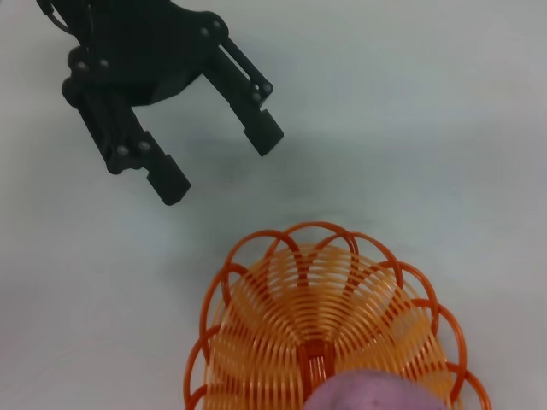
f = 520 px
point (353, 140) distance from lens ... 35.2 cm
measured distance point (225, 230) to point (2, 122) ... 17.6 cm
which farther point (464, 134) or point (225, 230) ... point (464, 134)
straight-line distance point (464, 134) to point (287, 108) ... 12.3 cm
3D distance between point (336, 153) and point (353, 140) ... 1.7 cm
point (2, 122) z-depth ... 35.4 cm
